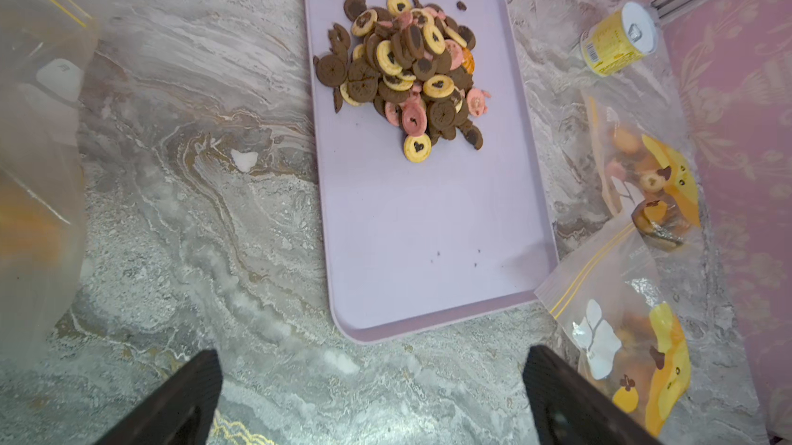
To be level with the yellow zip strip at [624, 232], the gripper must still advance 9.6in.
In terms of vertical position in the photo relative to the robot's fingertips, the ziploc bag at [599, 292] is further up.
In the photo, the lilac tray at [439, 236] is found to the right of the gripper.
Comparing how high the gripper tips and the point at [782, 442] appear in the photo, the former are higher.
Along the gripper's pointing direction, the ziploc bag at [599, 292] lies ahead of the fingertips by 7.5in.
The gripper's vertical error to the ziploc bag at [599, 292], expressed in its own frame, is 6.4in down.
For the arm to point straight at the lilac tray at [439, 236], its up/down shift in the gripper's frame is 4.0in down.
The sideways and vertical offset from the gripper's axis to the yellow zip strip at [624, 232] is 11.6in right and 5.0in down.
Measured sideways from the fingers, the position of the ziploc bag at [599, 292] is 9.5in right.
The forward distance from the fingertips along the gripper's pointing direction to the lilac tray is 8.0in.
